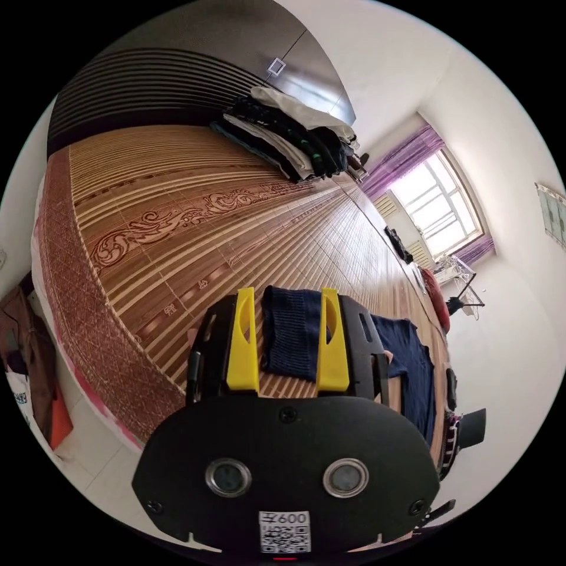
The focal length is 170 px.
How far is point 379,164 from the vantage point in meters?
3.44

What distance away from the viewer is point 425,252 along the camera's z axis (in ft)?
13.41

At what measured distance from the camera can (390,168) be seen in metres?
3.33

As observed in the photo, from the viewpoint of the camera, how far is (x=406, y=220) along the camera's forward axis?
401.4 cm

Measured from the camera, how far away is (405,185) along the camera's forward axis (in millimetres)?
3624

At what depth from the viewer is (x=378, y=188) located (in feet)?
12.55
